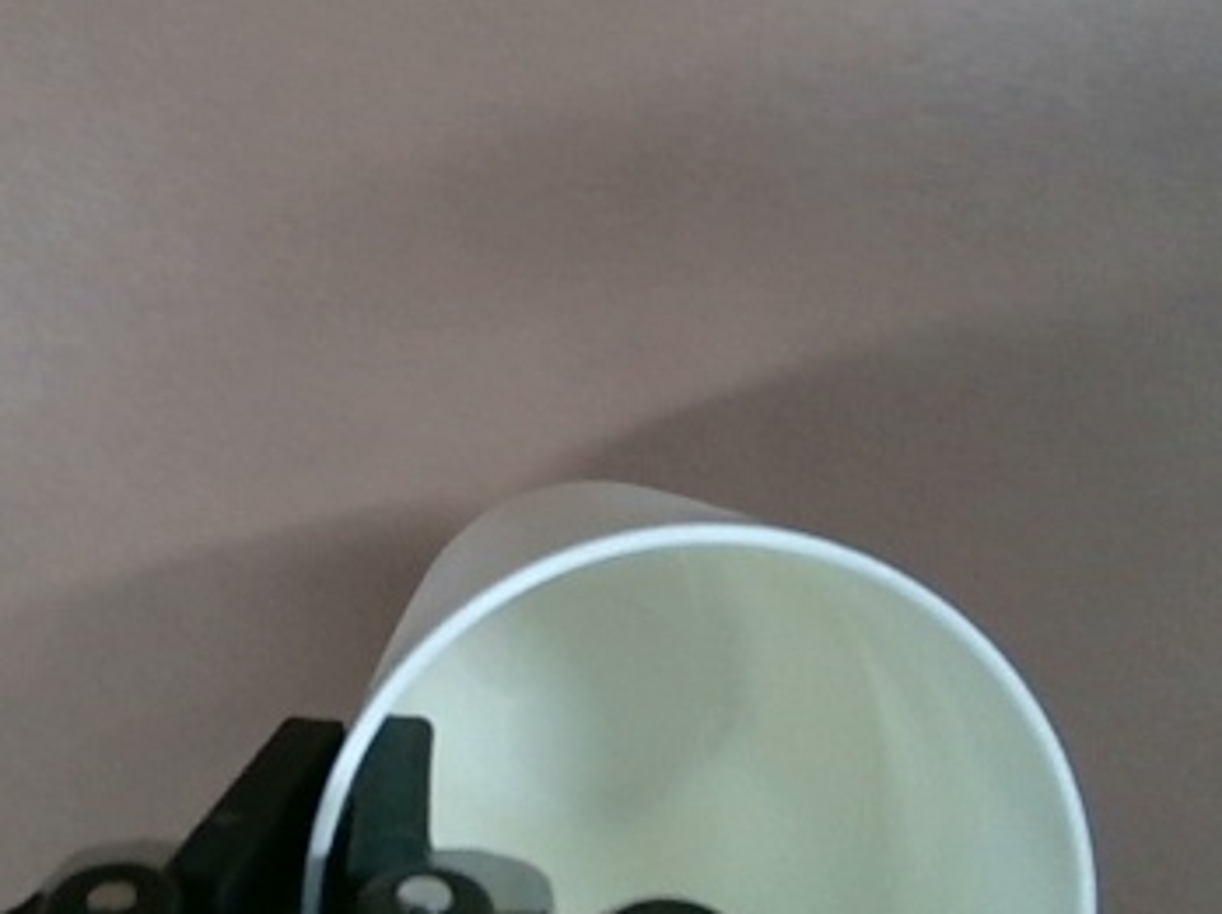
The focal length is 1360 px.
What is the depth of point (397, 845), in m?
0.131
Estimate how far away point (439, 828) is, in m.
0.215
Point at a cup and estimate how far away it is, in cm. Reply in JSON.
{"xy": [695, 702], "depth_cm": 21.3}
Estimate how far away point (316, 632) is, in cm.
25.2
